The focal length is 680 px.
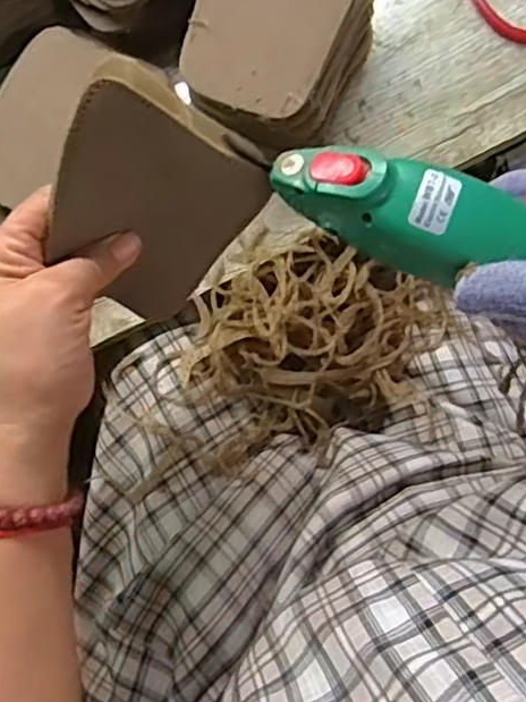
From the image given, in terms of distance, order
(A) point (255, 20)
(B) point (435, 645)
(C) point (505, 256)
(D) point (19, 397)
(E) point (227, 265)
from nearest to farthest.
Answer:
(B) point (435, 645) → (C) point (505, 256) → (D) point (19, 397) → (A) point (255, 20) → (E) point (227, 265)

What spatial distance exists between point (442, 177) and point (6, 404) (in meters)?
0.209

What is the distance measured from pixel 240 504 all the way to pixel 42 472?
156mm

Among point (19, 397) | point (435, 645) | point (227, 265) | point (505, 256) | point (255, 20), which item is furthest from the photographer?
point (227, 265)

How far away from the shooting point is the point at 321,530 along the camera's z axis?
414 millimetres

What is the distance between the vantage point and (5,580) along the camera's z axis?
296 mm

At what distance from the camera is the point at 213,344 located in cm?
44.7

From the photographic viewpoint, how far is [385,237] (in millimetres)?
274

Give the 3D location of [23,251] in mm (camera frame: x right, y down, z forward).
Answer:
(-110, -46, 312)

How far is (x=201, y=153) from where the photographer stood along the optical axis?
0.998 ft

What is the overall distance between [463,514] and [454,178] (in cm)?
15.6

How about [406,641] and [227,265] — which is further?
[227,265]

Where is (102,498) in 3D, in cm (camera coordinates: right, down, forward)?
(-11.0, 10.1, 47.0)

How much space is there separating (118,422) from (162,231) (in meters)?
0.171

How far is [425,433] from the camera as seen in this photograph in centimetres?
48.8

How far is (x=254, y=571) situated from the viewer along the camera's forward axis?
0.428 m

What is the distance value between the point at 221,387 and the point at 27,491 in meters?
0.177

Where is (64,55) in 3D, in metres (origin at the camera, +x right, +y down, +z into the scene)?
(-0.129, -0.193, 0.443)

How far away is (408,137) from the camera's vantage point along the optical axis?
471 mm

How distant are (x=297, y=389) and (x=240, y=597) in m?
0.140

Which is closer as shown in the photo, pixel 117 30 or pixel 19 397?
pixel 19 397

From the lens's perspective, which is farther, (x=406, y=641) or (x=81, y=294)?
(x=81, y=294)

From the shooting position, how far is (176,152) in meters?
0.304
